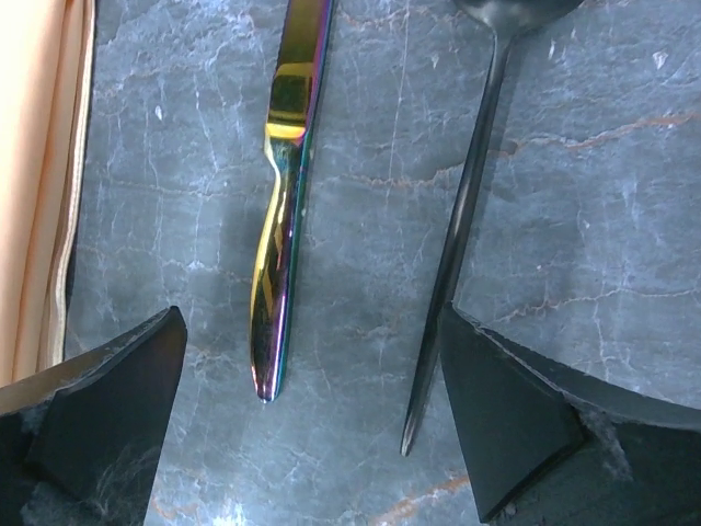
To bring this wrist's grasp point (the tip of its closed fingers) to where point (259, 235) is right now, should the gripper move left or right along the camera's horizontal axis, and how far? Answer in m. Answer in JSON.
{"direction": "left", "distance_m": 0.026}

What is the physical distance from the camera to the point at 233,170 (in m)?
0.198

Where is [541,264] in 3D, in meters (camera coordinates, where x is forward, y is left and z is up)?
(0.176, -0.069, -0.001)

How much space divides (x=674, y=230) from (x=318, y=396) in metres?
0.143

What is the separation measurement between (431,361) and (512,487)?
8.9cm

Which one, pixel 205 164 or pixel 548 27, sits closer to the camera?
pixel 548 27

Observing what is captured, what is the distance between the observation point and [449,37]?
0.176 m

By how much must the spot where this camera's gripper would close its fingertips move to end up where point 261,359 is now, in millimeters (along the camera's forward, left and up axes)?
(49, 25, -24)

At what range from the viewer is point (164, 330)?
0.412 ft

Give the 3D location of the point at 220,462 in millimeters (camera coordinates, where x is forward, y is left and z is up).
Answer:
(210, 59, -91)

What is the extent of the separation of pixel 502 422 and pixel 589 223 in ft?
0.323

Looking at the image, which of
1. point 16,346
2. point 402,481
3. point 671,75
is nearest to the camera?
point 671,75

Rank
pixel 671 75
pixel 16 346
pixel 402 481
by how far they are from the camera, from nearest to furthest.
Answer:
pixel 671 75
pixel 402 481
pixel 16 346

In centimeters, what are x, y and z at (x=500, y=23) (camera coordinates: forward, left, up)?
(17.1, -5.3, 8.5)

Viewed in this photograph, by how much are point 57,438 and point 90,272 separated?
0.543ft

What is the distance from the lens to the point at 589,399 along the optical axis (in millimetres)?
82

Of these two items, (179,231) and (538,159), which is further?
(179,231)

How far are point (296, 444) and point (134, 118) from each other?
16.1 centimetres

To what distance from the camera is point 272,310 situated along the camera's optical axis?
0.636 feet

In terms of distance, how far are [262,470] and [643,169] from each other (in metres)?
0.189

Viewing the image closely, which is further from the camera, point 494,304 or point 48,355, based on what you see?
point 48,355

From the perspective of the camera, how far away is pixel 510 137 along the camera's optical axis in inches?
6.88

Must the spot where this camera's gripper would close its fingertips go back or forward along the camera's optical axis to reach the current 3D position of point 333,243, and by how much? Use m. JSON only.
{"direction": "forward", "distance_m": 0.043}

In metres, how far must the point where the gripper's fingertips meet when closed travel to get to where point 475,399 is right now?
0.056

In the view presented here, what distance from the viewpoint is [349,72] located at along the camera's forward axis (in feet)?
0.606

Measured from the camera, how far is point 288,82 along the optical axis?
0.609ft

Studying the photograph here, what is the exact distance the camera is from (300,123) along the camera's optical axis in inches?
7.24
